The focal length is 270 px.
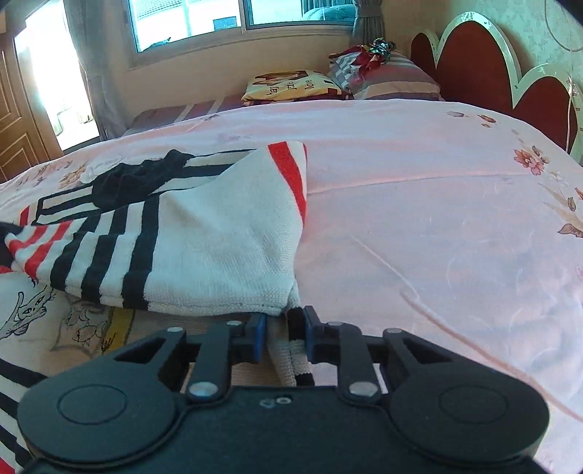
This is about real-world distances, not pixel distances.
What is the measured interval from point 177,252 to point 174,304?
49 mm

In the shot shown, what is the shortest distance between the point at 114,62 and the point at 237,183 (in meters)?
2.09

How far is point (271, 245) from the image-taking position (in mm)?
179

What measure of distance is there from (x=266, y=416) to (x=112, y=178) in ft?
1.23

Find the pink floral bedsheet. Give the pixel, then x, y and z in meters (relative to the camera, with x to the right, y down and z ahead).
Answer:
(437, 219), at (0.138, -0.027, 0.218)

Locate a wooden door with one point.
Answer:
[15, 139]

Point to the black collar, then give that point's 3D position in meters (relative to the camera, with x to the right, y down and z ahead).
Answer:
[135,182], at (-0.186, -0.082, 0.293)

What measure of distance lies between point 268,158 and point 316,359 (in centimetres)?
21.1

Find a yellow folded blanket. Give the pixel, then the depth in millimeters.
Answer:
(295,86), 1143 millimeters

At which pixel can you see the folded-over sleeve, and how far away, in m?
[204, 248], 0.180 m

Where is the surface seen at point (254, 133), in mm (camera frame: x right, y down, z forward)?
(-46, -167, 368)

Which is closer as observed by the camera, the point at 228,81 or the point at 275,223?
the point at 275,223

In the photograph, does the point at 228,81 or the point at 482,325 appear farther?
the point at 228,81

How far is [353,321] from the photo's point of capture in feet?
0.54

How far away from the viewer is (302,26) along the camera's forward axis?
1.35m

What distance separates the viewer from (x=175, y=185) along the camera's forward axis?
28.6cm

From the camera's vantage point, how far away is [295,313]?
0.13 meters

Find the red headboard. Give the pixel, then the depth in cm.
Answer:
[481,62], 78.3 cm

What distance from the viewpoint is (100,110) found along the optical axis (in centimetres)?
144.3

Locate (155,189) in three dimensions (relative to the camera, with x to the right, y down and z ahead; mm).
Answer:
(-153, -69, 288)

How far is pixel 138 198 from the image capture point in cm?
27.9

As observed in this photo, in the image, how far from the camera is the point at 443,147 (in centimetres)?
30.6

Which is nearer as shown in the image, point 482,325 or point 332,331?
point 332,331
